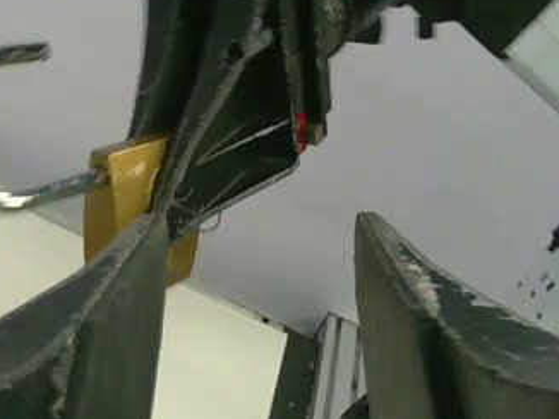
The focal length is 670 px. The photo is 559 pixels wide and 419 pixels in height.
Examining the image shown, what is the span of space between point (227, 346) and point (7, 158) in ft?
1.260

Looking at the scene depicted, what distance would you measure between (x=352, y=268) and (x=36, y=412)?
2.670ft

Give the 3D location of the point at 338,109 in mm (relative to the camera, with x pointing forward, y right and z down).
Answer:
(772, 68, -117)

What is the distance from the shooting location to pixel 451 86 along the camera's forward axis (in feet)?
2.429

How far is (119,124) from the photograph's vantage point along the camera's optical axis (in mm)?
827

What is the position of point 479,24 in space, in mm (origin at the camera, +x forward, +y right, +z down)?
(342, 104, -96)

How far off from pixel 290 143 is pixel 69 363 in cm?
21.9

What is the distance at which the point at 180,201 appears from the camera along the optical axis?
0.844 ft

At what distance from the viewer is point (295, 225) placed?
853 millimetres

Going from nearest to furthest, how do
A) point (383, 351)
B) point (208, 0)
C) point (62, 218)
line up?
point (383, 351) < point (208, 0) < point (62, 218)

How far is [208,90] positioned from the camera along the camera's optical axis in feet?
0.839

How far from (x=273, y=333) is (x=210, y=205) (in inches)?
22.69

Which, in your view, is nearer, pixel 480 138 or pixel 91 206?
pixel 91 206

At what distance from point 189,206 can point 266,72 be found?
0.209ft

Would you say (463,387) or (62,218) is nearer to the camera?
(463,387)

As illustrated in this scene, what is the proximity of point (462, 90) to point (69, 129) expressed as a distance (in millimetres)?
483

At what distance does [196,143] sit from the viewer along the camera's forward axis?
0.837 ft

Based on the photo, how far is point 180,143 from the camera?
0.254 m

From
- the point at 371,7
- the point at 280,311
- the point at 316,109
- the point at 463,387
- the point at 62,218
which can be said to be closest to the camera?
the point at 463,387

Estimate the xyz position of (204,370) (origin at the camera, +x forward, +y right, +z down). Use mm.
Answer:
(733, -80, 169)

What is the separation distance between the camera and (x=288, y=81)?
10.77 inches

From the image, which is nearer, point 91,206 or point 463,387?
point 463,387

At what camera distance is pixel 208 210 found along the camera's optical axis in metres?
0.272
